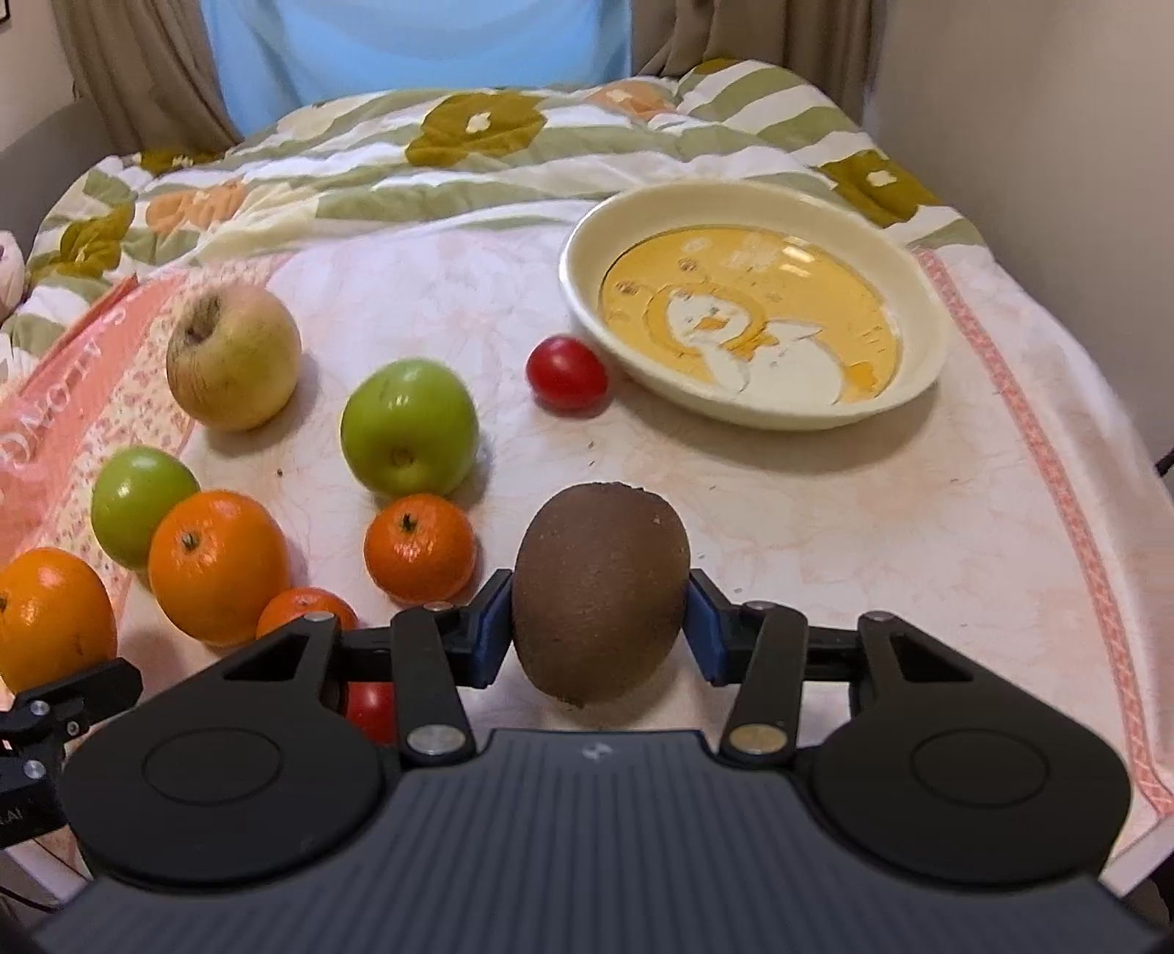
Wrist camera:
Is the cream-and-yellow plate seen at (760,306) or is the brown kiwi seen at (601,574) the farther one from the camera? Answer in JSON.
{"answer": "cream-and-yellow plate"}
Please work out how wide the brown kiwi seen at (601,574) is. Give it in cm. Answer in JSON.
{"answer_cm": 4.1}
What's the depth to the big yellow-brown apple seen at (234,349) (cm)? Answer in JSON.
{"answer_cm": 19.8}
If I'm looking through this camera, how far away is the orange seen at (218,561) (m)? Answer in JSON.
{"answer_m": 0.150}
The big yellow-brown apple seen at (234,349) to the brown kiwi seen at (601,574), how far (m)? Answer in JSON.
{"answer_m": 0.191}
